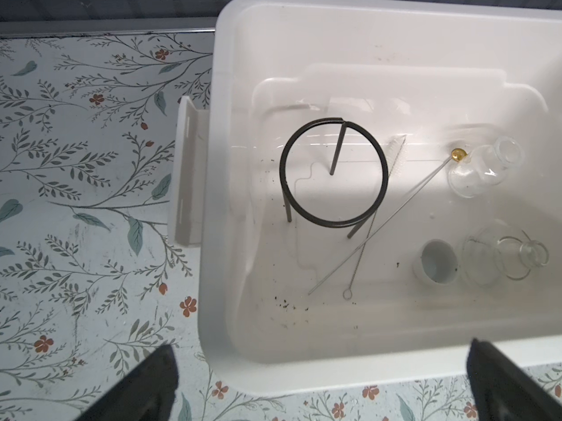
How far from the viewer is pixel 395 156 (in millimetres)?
362

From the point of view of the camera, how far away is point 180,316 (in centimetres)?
32.1

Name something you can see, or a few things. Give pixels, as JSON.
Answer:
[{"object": "black wire ring tripod", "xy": [284, 172]}, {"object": "clear flask", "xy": [483, 167]}, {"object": "small white dish", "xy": [439, 266]}]

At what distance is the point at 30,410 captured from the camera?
305 millimetres

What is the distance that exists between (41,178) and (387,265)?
387 mm

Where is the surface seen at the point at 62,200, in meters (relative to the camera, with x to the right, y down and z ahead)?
(-0.227, -0.011, 0.353)

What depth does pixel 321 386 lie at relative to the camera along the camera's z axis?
14.6cm

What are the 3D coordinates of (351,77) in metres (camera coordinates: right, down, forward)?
(0.067, -0.116, 0.265)

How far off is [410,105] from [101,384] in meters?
0.392

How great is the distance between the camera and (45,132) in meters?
0.374

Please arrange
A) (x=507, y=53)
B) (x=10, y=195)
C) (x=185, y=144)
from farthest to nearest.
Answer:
(x=10, y=195), (x=507, y=53), (x=185, y=144)

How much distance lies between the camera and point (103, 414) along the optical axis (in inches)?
2.97

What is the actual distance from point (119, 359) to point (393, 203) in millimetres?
317

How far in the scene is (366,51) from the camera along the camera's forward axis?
0.239m

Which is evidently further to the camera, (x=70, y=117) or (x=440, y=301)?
(x=70, y=117)

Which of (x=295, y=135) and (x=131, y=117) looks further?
(x=131, y=117)

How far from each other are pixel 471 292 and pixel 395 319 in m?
0.095

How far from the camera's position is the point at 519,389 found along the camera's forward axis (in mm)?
68
